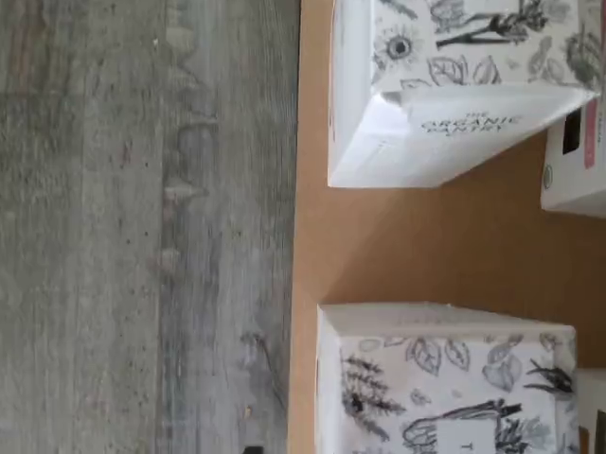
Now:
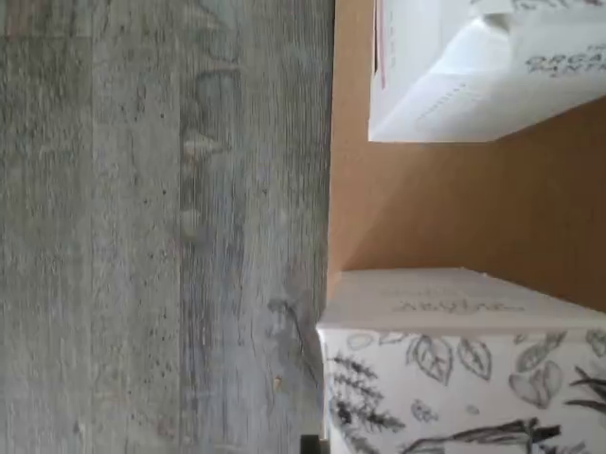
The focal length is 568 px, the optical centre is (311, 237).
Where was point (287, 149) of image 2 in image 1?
[259, 194]
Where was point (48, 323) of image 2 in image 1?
[34, 354]
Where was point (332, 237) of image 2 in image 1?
[296, 272]
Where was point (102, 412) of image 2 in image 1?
[82, 441]
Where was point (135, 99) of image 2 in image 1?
[122, 149]
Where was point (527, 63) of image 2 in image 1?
[423, 126]
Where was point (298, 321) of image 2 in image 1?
[269, 352]
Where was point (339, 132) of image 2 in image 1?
[302, 179]
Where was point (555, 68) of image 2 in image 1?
[446, 130]
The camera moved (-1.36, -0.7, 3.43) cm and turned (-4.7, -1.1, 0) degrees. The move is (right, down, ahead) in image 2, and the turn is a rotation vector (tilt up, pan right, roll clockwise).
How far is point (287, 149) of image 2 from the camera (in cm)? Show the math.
In image 1: (259, 194)
Lens distortion: small
Without the rotation = (259, 194) rotated by (4.7, 1.1, 0) degrees = (270, 147)
Parallax in x = 270 - 287 = -17 px
Pixels from centre = 270 - 311 = -41 px
Depth = (focal length * move right - pixels from centre * move ahead) / parallax = (568 * (-1.36) - (-41) * 3.43) / (-17) = (-772.48 - (-140.63)) / (-17) = -631.85 / (-17) = 37.2 cm
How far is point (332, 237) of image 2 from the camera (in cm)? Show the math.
In image 1: (296, 272)
Lens distortion: small
Without the rotation = (296, 272) rotated by (4.7, 1.1, 0) degrees = (307, 225)
Parallax in x = 307 - 332 = -25 px
Pixels from centre = 307 - 311 = -4 px
Depth = (focal length * move right - pixels from centre * move ahead) / parallax = (568 * (-1.36) - (-4) * 3.43) / (-25) = (-772.48 - (-13.72)) / (-25) = -758.76 / (-25) = 30.4 cm
